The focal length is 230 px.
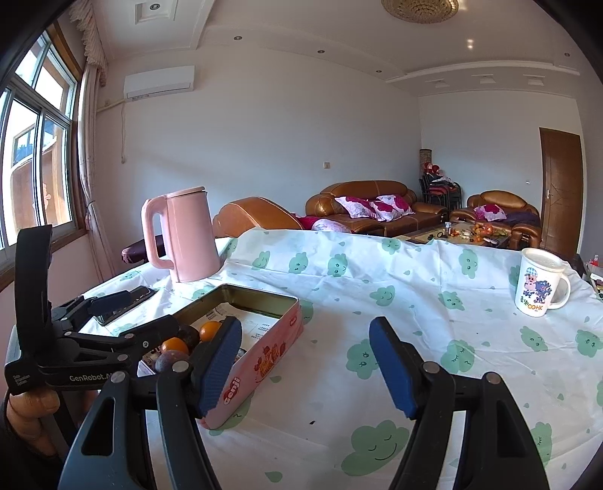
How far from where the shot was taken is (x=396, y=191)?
3348mm

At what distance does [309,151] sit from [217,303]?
9.405 ft

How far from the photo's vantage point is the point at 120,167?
1.681 metres

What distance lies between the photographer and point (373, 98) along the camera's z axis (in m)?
3.095

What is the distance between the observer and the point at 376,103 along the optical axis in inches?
124.14

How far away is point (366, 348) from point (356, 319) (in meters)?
0.065

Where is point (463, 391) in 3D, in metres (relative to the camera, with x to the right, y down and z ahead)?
(0.059, 0.049, 0.060)

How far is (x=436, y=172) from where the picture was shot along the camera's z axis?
3665 millimetres

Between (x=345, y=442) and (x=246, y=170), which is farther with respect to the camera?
(x=246, y=170)

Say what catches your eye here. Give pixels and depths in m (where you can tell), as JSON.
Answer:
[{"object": "tin", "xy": [264, 362], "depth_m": 0.233}, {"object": "cartoon mug", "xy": [541, 283]}]

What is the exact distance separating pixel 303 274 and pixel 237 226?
121.5 cm

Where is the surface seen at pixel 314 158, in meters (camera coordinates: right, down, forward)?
(0.137, -1.350, 2.867)

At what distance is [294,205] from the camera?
9.466 feet

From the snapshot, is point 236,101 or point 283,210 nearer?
point 283,210

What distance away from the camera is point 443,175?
373.4 centimetres

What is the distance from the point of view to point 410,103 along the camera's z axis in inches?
139.88

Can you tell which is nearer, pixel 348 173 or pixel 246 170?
pixel 246 170

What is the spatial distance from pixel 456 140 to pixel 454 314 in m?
4.621
